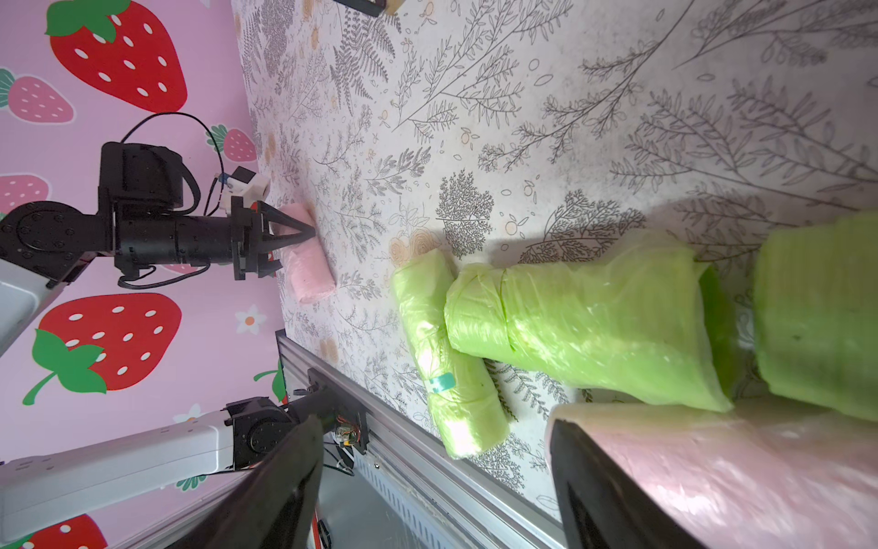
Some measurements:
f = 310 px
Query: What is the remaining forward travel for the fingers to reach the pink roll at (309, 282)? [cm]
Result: 31.3
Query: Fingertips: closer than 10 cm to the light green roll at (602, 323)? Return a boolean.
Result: true
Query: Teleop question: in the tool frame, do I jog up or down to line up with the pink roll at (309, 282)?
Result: down
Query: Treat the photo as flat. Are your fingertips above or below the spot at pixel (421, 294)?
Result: below
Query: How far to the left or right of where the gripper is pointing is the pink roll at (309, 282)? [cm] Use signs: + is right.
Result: -17.7
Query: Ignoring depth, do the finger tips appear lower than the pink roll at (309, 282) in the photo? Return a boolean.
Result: true
